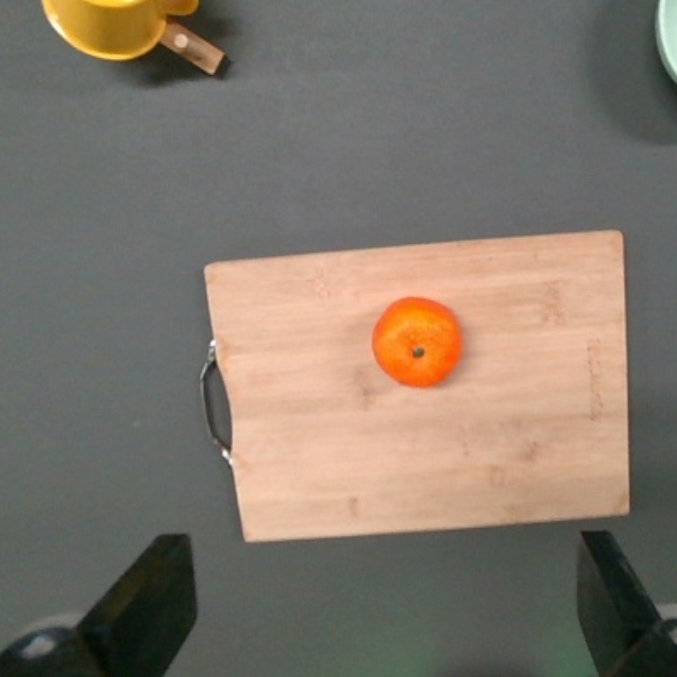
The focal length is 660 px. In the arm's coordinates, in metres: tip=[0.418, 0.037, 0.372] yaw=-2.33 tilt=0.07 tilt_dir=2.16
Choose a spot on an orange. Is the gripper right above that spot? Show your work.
Orange: at (418, 335)
Where the gripper would land: (421, 344)
Offset right in the picture ≈ -0.003 m
Offset up in the picture ≈ 0.007 m
Picture right, in the arm's axes = (cos(yaw), sin(yaw)) = (cos(-2.33), sin(-2.33)) = (-0.688, -0.725)
Picture up, in the arm's axes = (-sin(yaw), cos(yaw)) = (0.725, -0.688)
Move = offset right * picture right + offset up * picture up = -0.003 * (-0.688, -0.725) + 0.007 * (0.725, -0.688) = (0.007, -0.003) m
Target = tip + move = (0.418, 0.037) + (0.007, -0.003) = (0.425, 0.034) m
Distance to move = sqrt(0.007^2 + (-0.003)^2) = 0.008 m
Lined up (within 0.02 m)? 0.008 < 0.02, so yes
